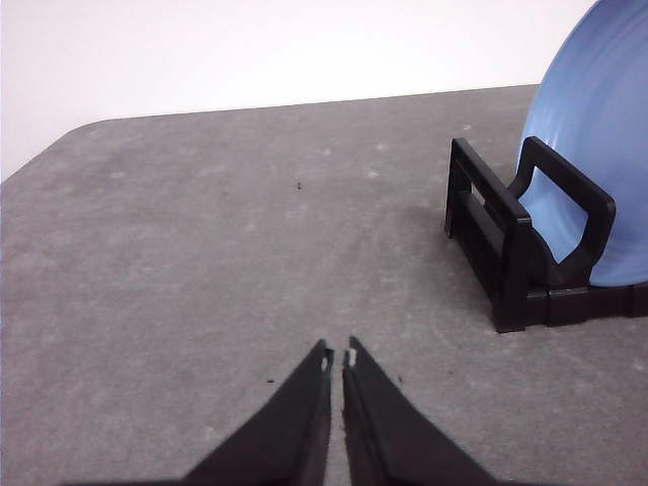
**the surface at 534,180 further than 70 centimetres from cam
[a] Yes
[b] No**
[b]

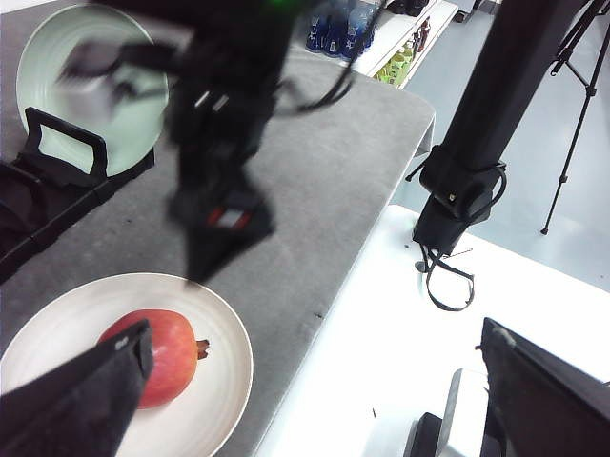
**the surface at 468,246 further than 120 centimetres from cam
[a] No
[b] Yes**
[a]

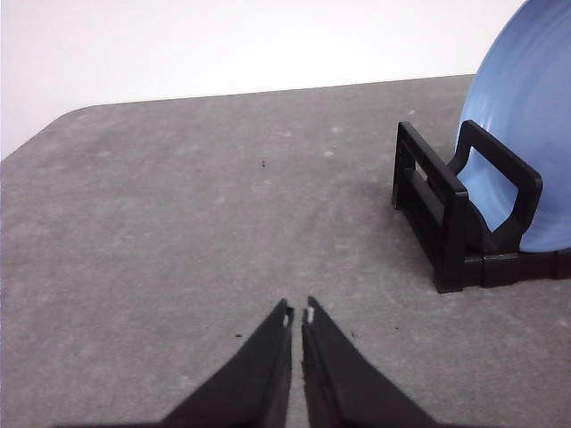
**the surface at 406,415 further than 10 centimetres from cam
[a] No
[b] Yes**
[a]

